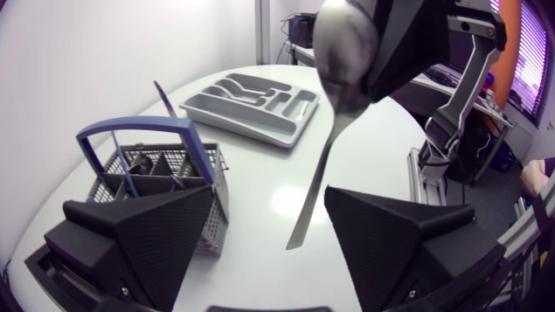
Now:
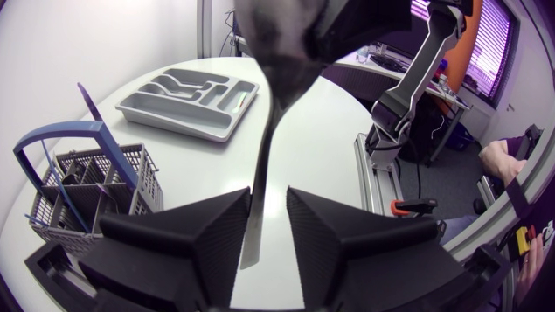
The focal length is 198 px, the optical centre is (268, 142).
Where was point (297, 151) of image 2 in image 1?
[356, 161]
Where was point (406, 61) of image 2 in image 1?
[456, 75]
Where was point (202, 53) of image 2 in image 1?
[261, 60]
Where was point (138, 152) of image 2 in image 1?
[212, 150]
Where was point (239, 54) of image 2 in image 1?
[295, 62]
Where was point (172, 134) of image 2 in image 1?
[237, 136]
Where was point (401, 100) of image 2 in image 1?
[451, 118]
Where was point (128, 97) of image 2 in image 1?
[191, 97]
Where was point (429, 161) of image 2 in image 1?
[473, 180]
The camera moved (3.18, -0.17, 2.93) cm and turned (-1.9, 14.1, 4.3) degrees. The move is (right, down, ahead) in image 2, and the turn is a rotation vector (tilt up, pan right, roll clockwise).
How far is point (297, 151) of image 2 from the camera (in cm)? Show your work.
Same point in image 1: (356, 161)
Lens distortion: too large to triangulate
Depth by eye ~ 44.2 cm
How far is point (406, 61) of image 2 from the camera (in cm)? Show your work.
Same point in image 1: (456, 75)
Lens distortion: too large to triangulate
Depth by eye ~ 156.5 cm
